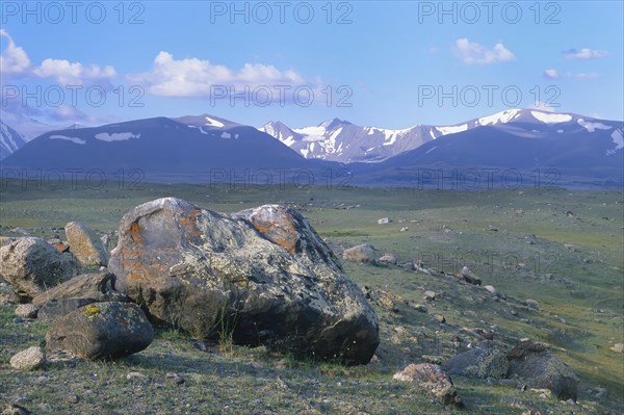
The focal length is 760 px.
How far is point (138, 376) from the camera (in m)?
10.508
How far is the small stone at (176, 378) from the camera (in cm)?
1071.9
